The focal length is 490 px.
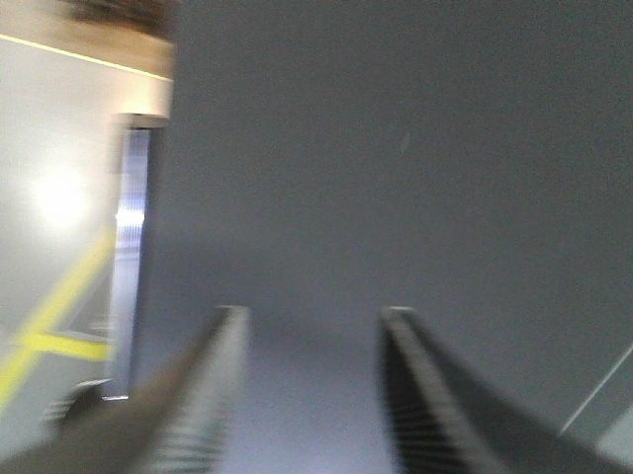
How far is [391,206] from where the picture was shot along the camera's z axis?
0.395 m

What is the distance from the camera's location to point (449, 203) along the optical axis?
1.272 feet

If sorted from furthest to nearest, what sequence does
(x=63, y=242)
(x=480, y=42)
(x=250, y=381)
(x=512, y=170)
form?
(x=63, y=242)
(x=250, y=381)
(x=512, y=170)
(x=480, y=42)

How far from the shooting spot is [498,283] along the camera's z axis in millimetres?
419

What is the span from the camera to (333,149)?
37.4cm

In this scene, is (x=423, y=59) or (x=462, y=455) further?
(x=423, y=59)

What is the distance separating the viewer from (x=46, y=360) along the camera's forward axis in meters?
1.354

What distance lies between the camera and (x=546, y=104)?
1.134 ft

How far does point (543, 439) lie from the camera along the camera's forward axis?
0.234ft

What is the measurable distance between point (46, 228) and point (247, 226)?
1.661m

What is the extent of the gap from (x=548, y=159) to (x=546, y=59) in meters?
0.073

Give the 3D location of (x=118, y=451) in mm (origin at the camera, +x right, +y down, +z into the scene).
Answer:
(-26, 31, 65)

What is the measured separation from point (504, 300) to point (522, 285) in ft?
0.068

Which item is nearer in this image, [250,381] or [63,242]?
[250,381]

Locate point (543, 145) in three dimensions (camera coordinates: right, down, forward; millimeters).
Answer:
(166, -55, 359)

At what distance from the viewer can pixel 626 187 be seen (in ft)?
1.196

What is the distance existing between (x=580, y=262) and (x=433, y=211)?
0.413 feet

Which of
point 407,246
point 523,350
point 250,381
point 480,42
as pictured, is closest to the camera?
point 480,42

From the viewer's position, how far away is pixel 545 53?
1.083 ft

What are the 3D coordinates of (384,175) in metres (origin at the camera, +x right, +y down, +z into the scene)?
(0.053, -0.036, 0.381)

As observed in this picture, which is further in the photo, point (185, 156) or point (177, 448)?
point (185, 156)

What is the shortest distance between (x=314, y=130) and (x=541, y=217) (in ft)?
0.625

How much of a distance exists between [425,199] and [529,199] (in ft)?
0.257
